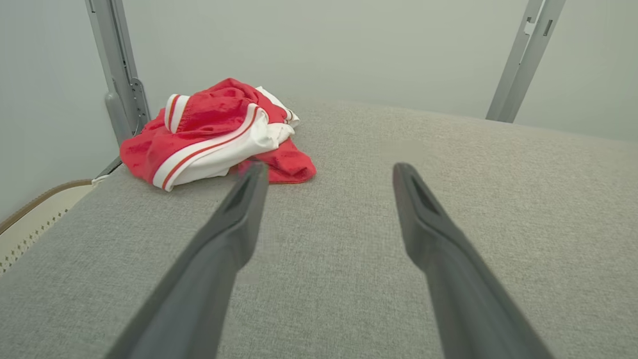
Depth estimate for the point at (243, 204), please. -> 86 millimetres
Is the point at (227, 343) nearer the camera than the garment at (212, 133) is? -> Yes
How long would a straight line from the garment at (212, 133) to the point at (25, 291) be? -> 186 millimetres
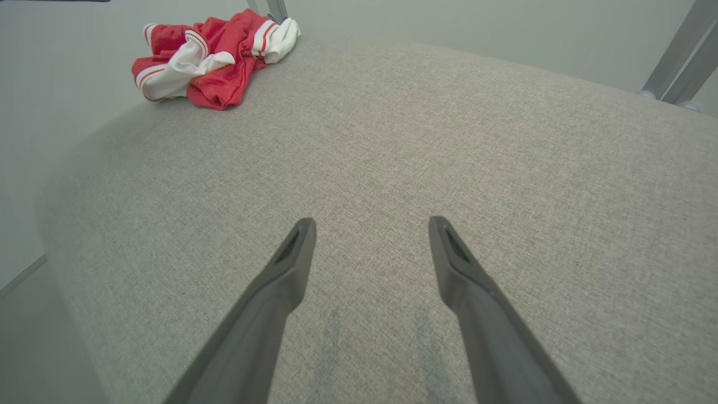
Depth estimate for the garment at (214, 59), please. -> 315 millimetres
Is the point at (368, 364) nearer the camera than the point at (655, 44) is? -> Yes
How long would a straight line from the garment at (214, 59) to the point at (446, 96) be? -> 258 millimetres
